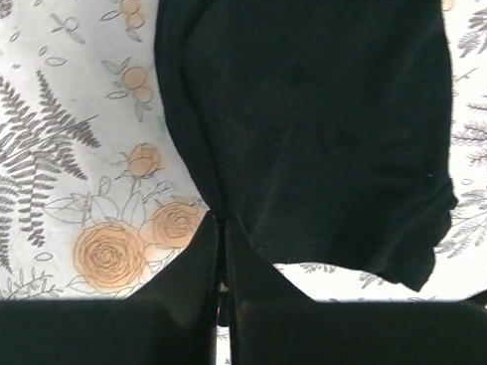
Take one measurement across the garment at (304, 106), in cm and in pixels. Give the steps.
Actual size ≈ 15.6 cm
Edge pixels: (165, 106), (450, 106)
Size in the image = 450 − 165 = 285 px
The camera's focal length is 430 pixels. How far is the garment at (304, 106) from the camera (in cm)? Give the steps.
Distance = focal length × actual size ÷ size in the image = 430 × 15.6 ÷ 285 = 23.5 cm
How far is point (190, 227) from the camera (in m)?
0.238
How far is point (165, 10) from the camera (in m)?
0.215
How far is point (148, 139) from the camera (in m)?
0.230
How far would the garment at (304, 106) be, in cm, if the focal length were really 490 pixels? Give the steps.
Distance = focal length × actual size ÷ size in the image = 490 × 15.6 ÷ 285 = 26.8 cm
